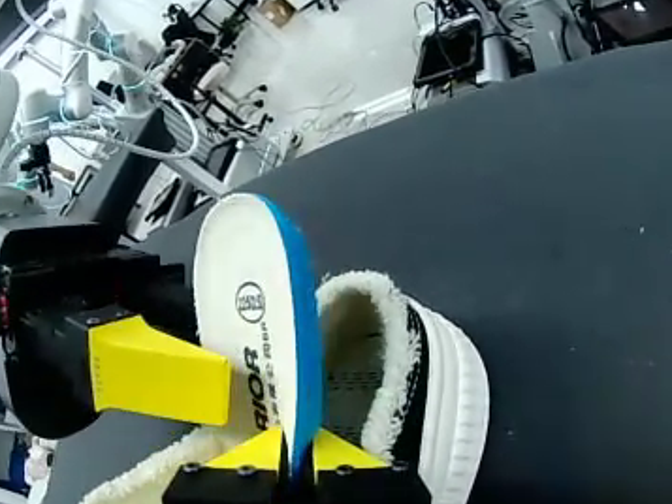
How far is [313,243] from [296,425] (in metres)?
0.159

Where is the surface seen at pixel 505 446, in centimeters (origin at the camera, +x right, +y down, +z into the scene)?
(6.2, 6.7, 12.0)

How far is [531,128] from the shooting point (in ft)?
0.587

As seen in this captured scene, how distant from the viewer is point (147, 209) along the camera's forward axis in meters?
2.137

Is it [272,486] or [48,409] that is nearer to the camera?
[272,486]

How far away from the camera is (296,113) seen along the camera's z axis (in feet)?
7.529

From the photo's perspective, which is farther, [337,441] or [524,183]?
[524,183]

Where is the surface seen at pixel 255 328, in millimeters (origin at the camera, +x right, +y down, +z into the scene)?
(-22, 21, 108)

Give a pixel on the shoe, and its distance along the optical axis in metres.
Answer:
(437, 390), 0.109 metres

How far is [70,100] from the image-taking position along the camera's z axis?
1032 mm

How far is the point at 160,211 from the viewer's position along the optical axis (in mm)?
1992

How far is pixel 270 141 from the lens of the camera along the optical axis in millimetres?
1879

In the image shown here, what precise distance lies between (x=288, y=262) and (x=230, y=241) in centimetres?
2.5

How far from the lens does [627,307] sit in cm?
11.4

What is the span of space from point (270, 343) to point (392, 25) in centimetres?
252.1

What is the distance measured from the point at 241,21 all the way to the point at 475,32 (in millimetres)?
4615

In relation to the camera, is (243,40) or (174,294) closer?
(174,294)

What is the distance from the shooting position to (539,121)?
17.7cm

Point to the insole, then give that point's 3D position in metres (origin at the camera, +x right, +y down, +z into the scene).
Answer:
(249,277), at (-0.024, 0.007, 0.110)
